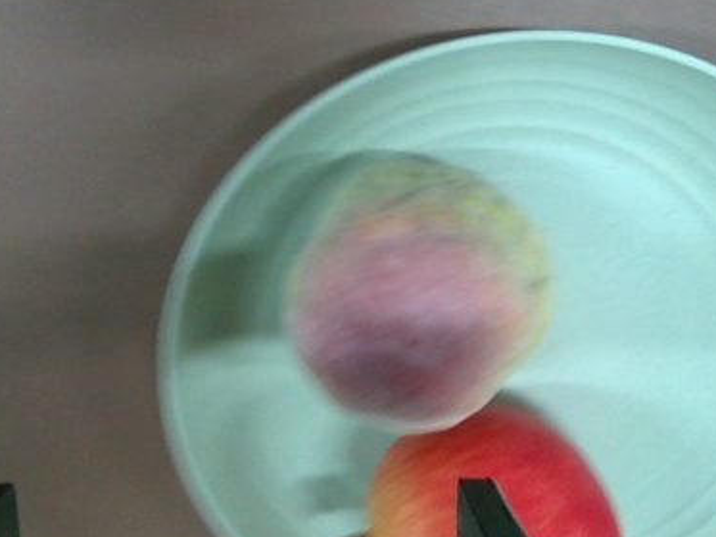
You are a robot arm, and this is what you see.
Teleop check — nudging the hand 0.2 meters forward, would it still be short of the pale green plate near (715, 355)?
No

What horizontal-and-vertical displacement aligns the gripper with the pale green plate? Use m. Round it.
Move 0.16 meters to the right and 0.01 meters up.

